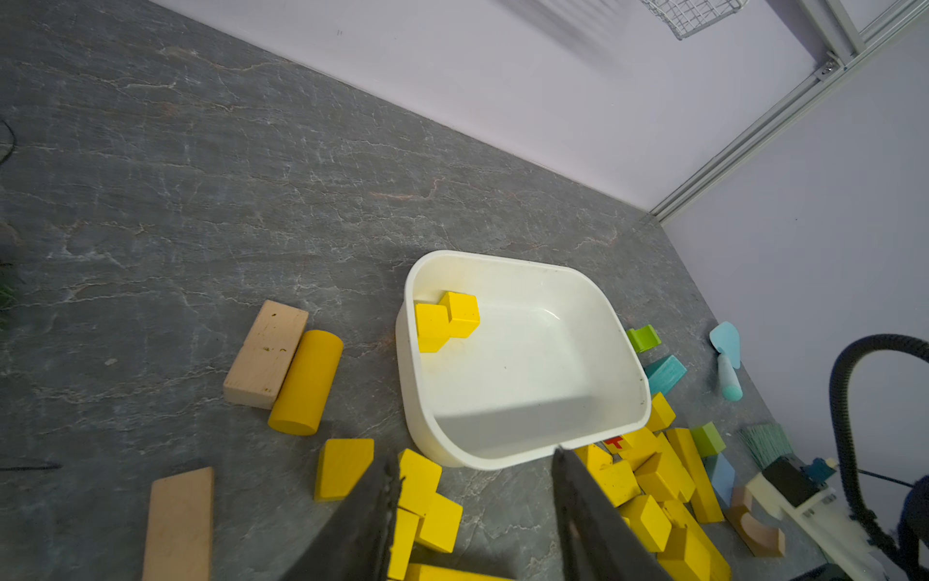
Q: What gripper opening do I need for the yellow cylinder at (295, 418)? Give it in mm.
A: approximately 29 millimetres
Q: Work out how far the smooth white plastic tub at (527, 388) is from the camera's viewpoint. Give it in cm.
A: approximately 33.2 centimetres
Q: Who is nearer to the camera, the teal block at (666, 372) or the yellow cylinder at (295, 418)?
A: the yellow cylinder
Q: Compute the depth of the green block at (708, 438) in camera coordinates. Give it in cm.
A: approximately 39.6 centimetres
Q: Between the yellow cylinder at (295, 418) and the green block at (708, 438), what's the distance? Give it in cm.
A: approximately 45.3 centimetres
